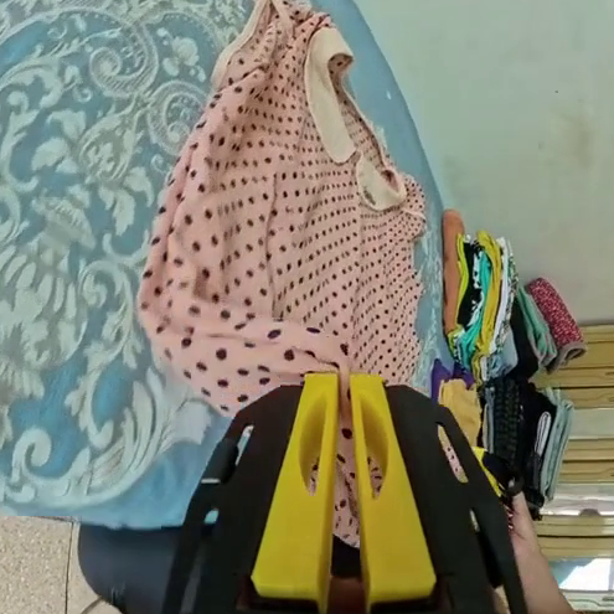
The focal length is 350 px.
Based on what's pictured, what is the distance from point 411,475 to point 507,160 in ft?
3.807

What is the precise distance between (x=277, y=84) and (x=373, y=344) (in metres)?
0.350

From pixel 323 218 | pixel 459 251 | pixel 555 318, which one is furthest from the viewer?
pixel 555 318

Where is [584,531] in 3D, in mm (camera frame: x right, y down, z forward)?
(1304, 981, 1057)

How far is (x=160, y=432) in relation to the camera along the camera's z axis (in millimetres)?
197

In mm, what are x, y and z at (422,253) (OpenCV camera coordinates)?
(273, -136, 820)

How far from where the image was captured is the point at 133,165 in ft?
0.709

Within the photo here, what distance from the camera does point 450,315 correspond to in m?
0.915

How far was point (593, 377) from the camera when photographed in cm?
135.8

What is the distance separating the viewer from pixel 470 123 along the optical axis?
873 millimetres

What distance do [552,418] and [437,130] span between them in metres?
0.972

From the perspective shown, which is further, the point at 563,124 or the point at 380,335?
the point at 563,124

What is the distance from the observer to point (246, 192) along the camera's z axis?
0.300 meters

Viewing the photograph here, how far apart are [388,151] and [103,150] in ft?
1.976

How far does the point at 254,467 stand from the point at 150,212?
0.657 feet

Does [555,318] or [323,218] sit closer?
[323,218]

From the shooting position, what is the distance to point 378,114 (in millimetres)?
653

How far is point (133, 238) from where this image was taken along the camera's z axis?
0.690 feet

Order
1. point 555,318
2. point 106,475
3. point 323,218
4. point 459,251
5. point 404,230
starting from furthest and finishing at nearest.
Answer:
point 555,318 > point 459,251 > point 404,230 > point 323,218 > point 106,475

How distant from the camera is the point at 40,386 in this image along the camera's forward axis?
144 millimetres

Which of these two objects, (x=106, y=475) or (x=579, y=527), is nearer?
(x=106, y=475)

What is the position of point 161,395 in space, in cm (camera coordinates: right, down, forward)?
(-9.2, 5.1, 20.5)

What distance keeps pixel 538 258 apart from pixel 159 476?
153.6cm
